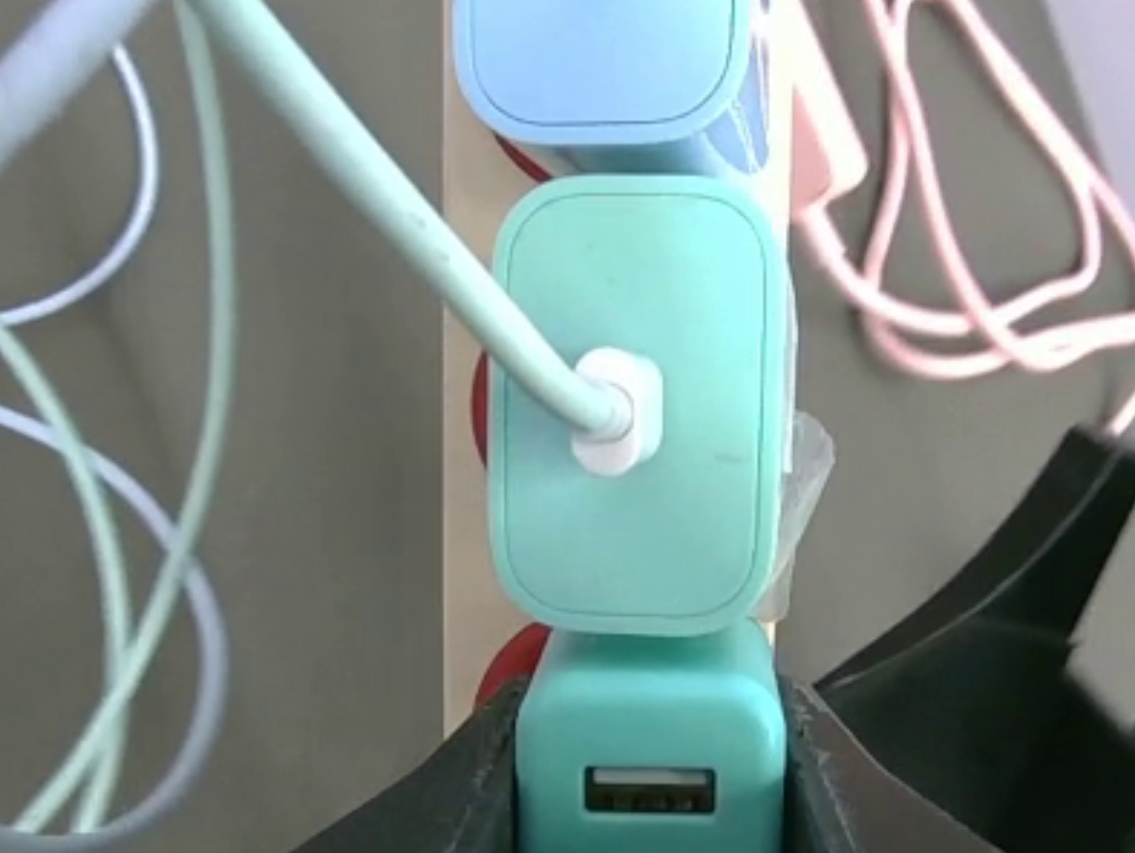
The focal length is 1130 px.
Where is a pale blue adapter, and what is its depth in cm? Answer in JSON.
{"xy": [617, 59], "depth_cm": 9.9}
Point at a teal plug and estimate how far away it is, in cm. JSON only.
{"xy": [649, 736], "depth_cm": 11.0}
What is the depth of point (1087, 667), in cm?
45.1
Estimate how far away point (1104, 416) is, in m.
0.495
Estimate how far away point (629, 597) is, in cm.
10.6
